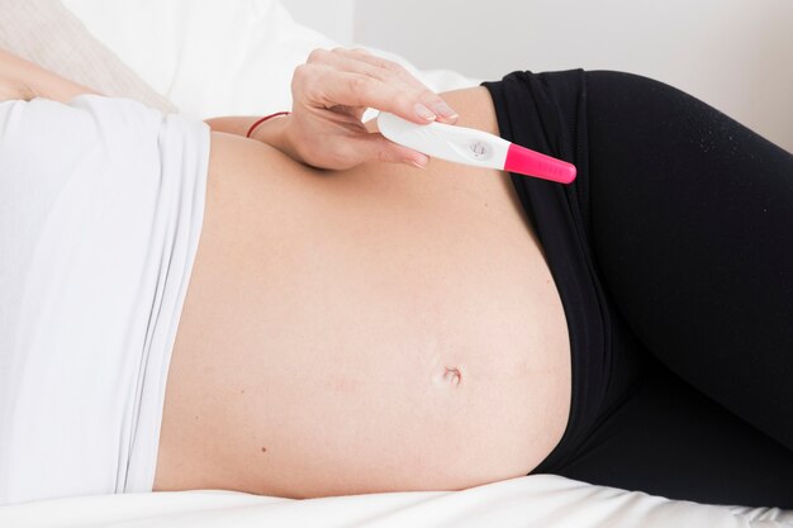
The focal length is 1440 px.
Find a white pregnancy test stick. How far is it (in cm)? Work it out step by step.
Position in the image: (474, 147)
Edges: (378, 124), (573, 172)
Size in pixels = √((573 - 378)² + (172 - 124)²) = 201 px
Real size ≈ 13.6 cm
Depth = focal length × real size / size in pixels = 1440 × 13.6 / 201 = 97.4 cm
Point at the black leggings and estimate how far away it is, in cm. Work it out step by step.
Position in the image: (666, 286)
Edges: (609, 74), (723, 503)
Size in pixels = √((723 - 609)² + (503 - 74)²) = 444 px
Real size ≈ 33.1 cm
Depth = focal length × real size / size in pixels = 1440 × 33.1 / 444 = 107.4 cm
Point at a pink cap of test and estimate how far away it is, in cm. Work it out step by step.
Position in the image: (537, 165)
Edges: (507, 156), (574, 175)
Size in pixels = √((574 - 507)² + (175 - 156)²) = 70 px
Real size ≈ 4.7 cm
Depth = focal length × real size / size in pixels = 1440 × 4.7 / 70 = 96.7 cm
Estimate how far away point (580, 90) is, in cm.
112.6
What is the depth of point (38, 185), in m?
0.98
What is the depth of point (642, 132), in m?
1.07
